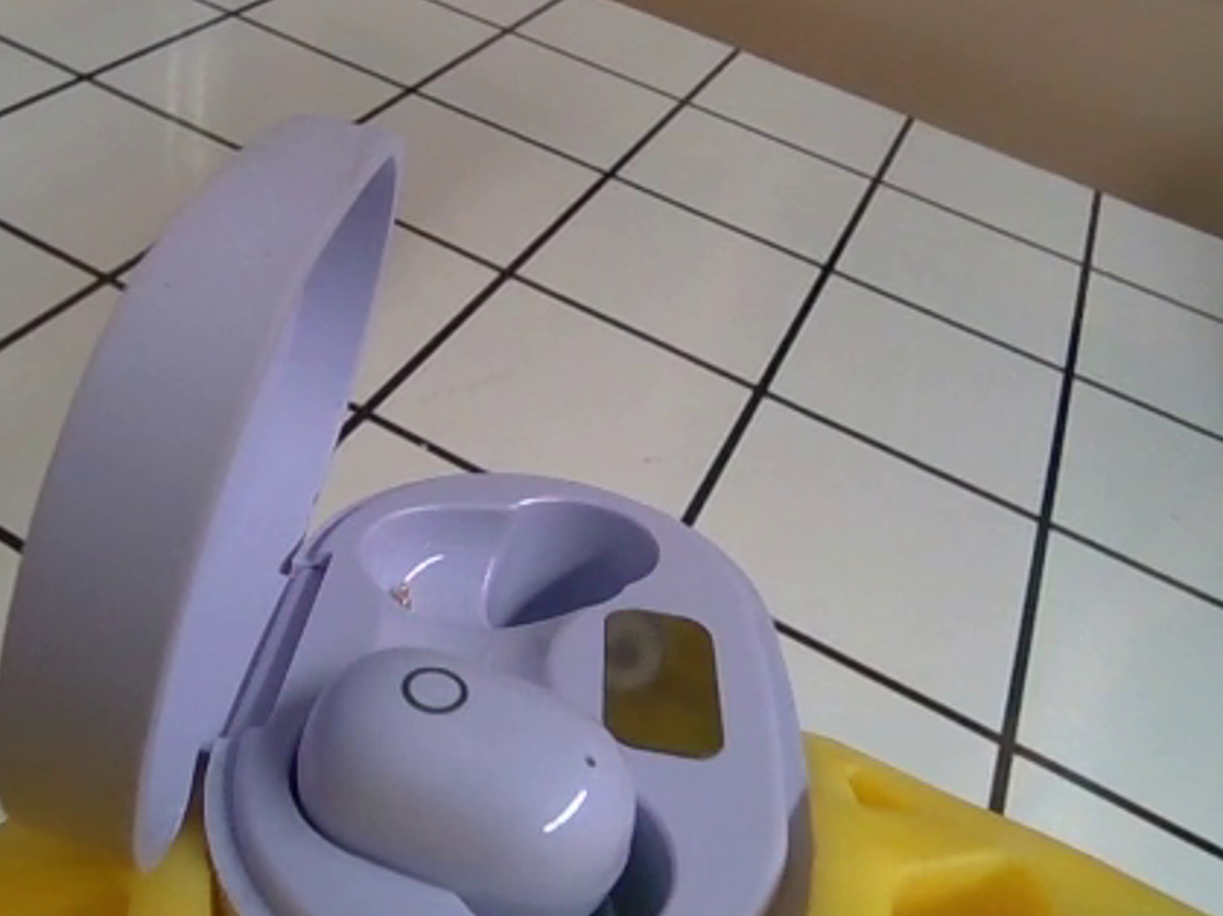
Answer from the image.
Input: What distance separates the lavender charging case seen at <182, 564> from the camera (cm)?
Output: About 5.5 cm
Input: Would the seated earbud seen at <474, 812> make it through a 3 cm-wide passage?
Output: Yes
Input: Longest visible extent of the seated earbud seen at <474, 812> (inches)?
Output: About 0.8 in
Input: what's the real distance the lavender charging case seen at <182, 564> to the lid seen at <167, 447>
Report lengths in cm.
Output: About 0.6 cm
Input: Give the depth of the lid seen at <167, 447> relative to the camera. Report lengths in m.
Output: About 0.056 m
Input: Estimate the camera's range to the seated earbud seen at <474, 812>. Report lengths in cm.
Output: About 6.6 cm
